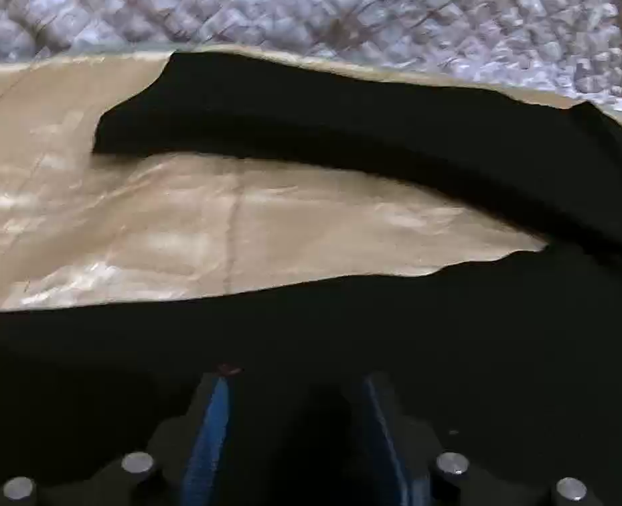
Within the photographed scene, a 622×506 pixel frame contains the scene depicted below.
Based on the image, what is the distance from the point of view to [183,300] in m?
0.161

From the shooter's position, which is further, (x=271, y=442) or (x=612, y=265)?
(x=612, y=265)

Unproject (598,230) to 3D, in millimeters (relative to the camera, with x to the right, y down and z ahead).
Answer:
(167, -15, 197)

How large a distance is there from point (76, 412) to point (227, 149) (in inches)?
6.46

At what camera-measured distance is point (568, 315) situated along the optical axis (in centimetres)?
16.9

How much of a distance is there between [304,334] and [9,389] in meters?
0.122

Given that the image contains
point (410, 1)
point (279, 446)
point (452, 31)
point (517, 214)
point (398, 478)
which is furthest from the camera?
point (452, 31)

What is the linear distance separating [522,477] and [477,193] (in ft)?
0.497

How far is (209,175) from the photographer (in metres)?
0.219

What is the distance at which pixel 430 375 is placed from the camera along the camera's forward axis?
0.145 meters

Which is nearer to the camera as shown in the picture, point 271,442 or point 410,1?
point 271,442

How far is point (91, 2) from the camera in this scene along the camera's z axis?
1.041 feet

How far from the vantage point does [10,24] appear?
0.305m

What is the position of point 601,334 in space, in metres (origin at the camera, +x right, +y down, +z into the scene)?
(0.144, 0.037, 0.163)

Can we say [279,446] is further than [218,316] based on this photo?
No

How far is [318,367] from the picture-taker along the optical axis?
0.474 feet

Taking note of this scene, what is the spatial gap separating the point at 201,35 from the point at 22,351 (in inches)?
13.47

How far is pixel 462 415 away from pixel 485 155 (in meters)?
0.151

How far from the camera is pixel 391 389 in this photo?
0.109 meters

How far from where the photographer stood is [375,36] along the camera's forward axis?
0.379 m

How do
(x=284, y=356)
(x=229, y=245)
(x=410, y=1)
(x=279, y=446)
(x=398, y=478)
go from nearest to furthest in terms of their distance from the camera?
(x=398, y=478), (x=279, y=446), (x=284, y=356), (x=229, y=245), (x=410, y=1)

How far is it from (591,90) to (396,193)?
448 mm

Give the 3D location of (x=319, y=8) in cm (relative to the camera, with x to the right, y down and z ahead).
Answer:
(1.1, -23.9, 35.1)
